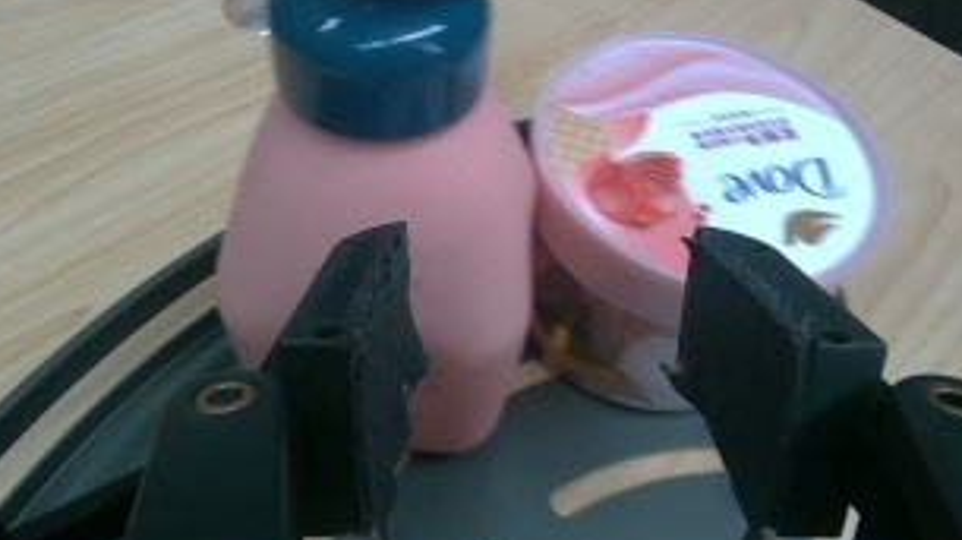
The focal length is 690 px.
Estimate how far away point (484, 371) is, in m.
0.152
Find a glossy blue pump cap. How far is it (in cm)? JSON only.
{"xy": [376, 4], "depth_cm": 10.9}
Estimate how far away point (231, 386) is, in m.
0.073
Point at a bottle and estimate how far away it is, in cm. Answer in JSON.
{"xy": [386, 140], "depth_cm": 11.8}
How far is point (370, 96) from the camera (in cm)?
11.1
